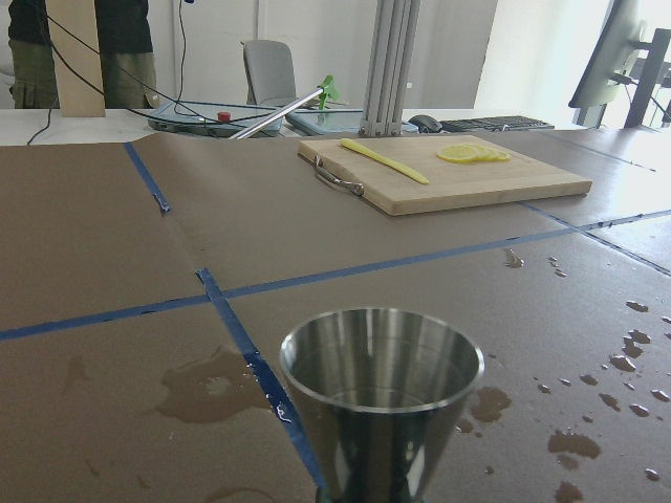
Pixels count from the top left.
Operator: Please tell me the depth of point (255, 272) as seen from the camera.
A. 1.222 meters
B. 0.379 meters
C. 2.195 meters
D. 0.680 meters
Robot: B.
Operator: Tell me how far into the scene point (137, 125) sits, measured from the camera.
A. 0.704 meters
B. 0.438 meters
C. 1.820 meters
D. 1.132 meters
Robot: D.
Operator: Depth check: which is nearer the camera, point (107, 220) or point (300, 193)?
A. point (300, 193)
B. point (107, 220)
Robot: B.
